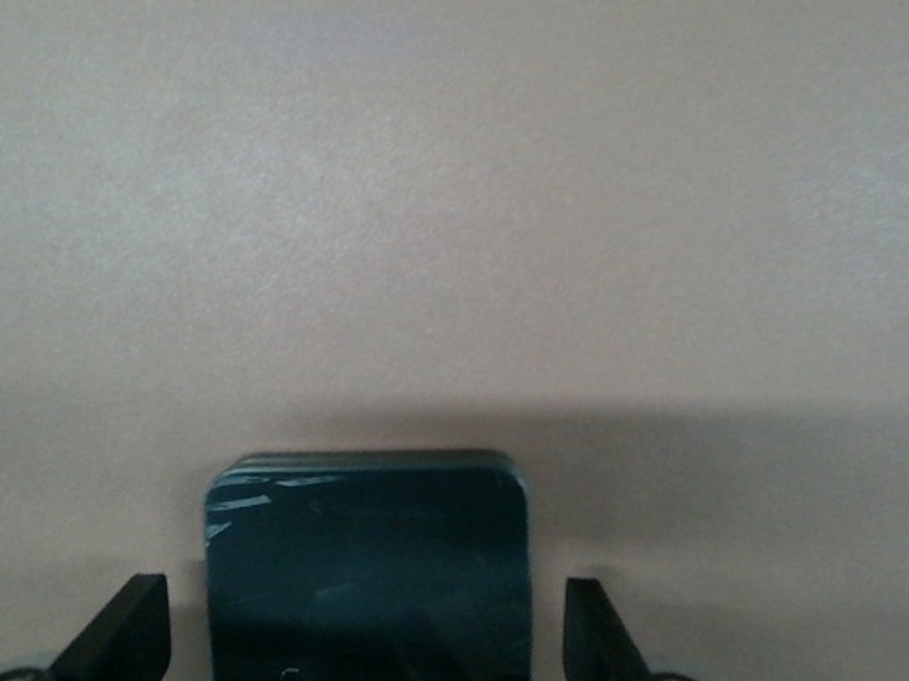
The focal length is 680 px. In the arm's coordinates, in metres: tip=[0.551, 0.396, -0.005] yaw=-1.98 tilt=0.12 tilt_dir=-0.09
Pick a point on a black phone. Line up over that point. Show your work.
Black phone: pixel (364, 591)
Where the gripper would land: (372, 594)
Gap right in the picture ~ -0.001 m
Gap up in the picture ~ 0.006 m
Picture right, in the arm's axes = (cos(yaw), sin(yaw)) = (cos(-1.98), sin(-1.98)) = (-0.398, -0.917)
Picture up, in the arm's axes = (-sin(yaw), cos(yaw)) = (0.917, -0.398)
Move = gap right * picture right + gap up * picture up = -0.001 * (-0.398, -0.917) + 0.006 * (0.917, -0.398) = (0.006, -0.001) m
New position = tip + move = (0.551, 0.396) + (0.006, -0.001) = (0.557, 0.395) m
Distance to move = sqrt(0.006**2 + (-0.001)**2) = 0.006 m
Lined up already (within 0.02 m)? 0.006 < 0.02, so yes
